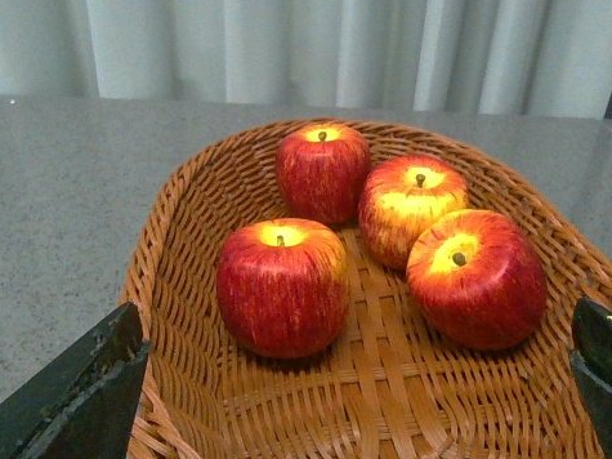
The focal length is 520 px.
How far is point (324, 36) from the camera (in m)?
0.646
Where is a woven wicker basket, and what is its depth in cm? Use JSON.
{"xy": [400, 414], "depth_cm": 24.6}
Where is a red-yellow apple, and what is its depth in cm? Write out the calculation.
Pixel: (411, 191)
Edge pixels: (365, 242), (444, 163)
Span in pixels = √((444 − 365)² + (242 − 163)²) = 112 px
True span ≈ 7.2 cm
Distance = focal length × true span / span in pixels = 520 × 7.2 / 112 = 33.4 cm
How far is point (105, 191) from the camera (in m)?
0.448
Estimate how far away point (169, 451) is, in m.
0.169
